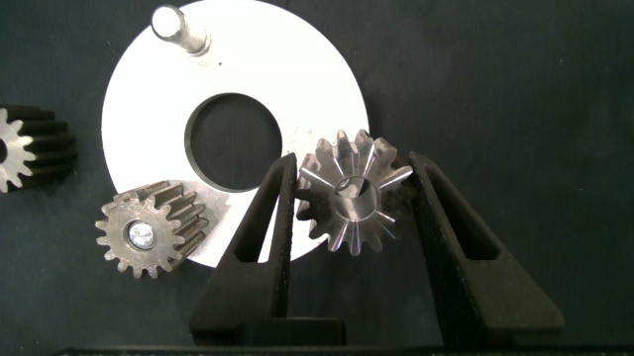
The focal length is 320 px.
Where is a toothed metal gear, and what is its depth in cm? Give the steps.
Position in the image: (349, 188)
Opposite edges: (337, 249), (365, 131)
Span in the image = sqrt((365 - 337)**2 + (249 - 131)**2) = 121 px
Actual span ~ 4.2 cm
Distance from the camera = focal length * actual span / span in the image = 320 * 4.2 / 121 = 11.1 cm
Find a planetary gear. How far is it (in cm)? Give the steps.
Position in the image: (38, 151)
Opposite edges: (38, 108), (38, 184)
Span in the image = 184 - 108 = 76 px
Actual span ~ 3.9 cm
Distance from the camera = focal length * actual span / span in the image = 320 * 3.9 / 76 = 16.4 cm
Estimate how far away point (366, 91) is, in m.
0.16
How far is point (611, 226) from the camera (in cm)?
16.6
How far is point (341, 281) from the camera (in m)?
0.18
